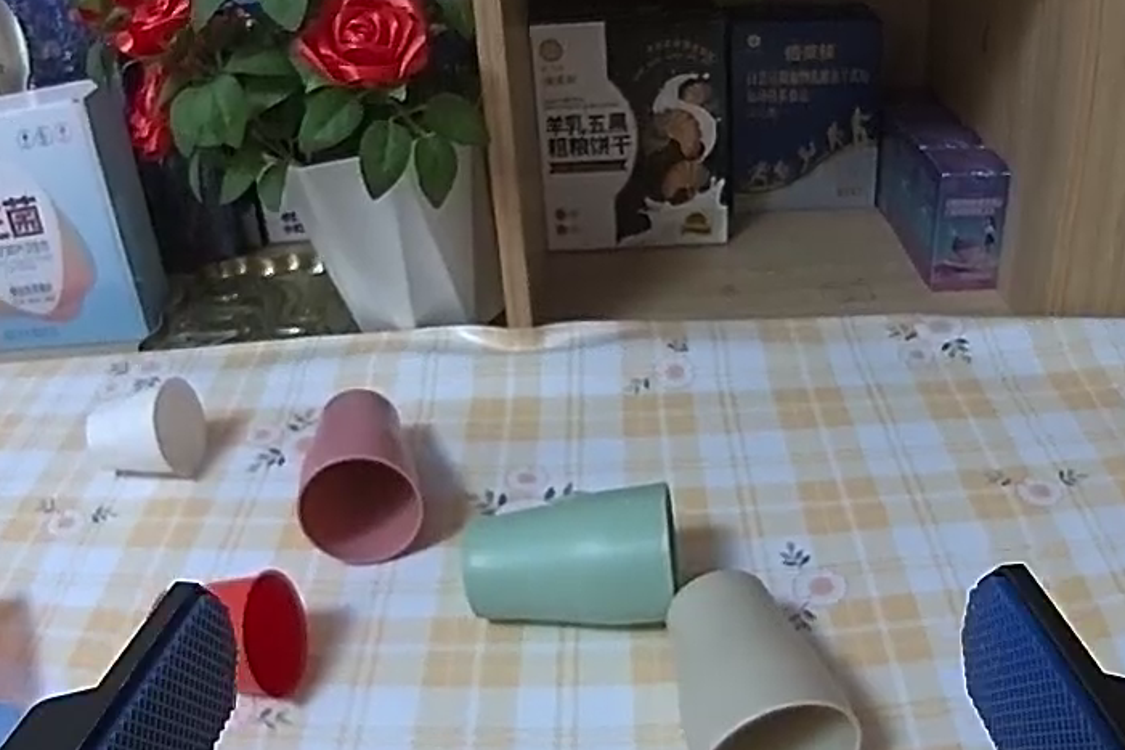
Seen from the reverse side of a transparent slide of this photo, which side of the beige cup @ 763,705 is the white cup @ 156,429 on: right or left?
right
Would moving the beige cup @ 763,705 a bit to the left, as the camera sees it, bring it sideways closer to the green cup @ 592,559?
yes
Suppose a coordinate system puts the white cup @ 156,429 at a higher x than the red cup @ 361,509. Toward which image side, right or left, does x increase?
left
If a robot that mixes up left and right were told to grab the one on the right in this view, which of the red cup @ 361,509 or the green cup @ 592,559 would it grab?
the red cup
